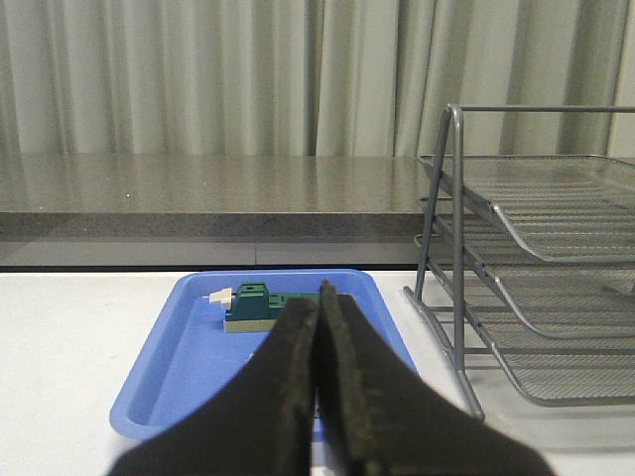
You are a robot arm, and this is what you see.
Input: Tell which is farther away: the point at 127,89 or the point at 236,295. Answer in a sentence.
Output: For the point at 127,89 versus the point at 236,295, the deeper object is the point at 127,89.
Input: Tell which is farther away: the point at 626,439 or the point at 202,246. Answer in a sentence.
Output: For the point at 626,439 versus the point at 202,246, the deeper object is the point at 202,246.
Input: Tell which is farther away: the point at 212,413 or the point at 258,226. Answer in a sentence.
Output: For the point at 212,413 versus the point at 258,226, the deeper object is the point at 258,226.
Input: Looking at this photo, what's the depth of the point at 278,108? Answer in a sentence.
Output: Relative to the camera, the point at 278,108 sits at a depth of 54.3 inches.
